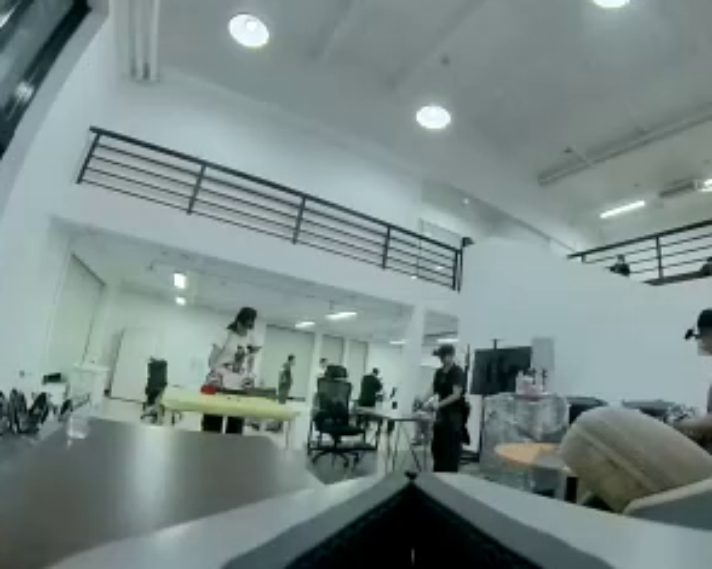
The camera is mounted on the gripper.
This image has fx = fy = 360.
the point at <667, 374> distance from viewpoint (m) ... 2.795
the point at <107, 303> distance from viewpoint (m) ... 7.426
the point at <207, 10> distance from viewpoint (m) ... 4.218
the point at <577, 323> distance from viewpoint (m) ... 3.802
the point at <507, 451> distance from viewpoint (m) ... 1.775
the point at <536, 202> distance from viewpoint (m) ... 7.646
